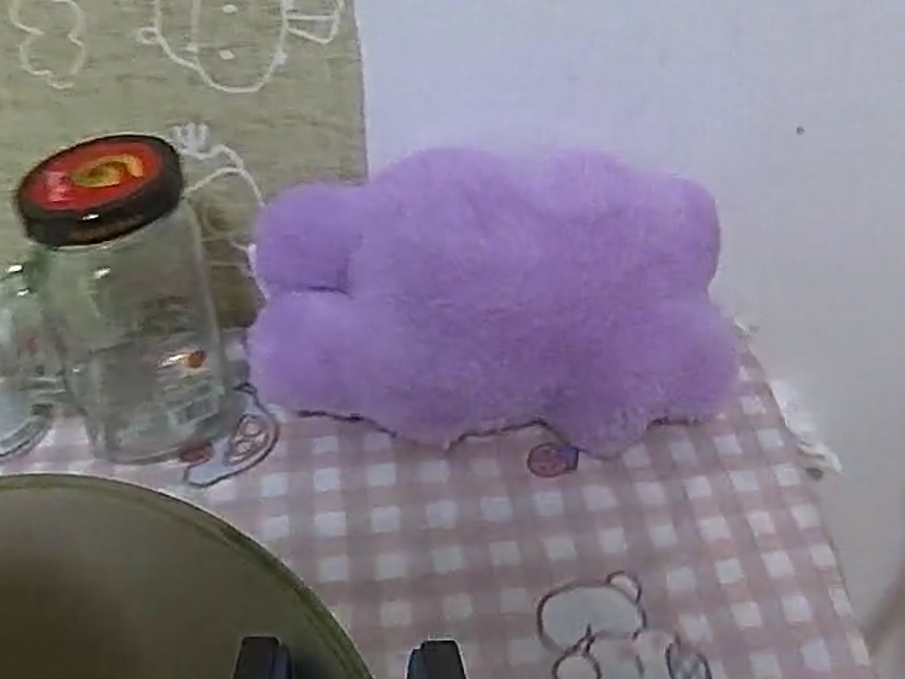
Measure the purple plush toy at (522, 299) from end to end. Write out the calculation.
Real span ≈ 21.5 cm
Opposite edges: (262, 288), (714, 308)
Apparent span = √((714 − 262)² + (308 − 288)²) = 452 px
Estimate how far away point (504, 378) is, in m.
0.378
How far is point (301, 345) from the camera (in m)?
0.399
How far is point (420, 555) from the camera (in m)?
0.371
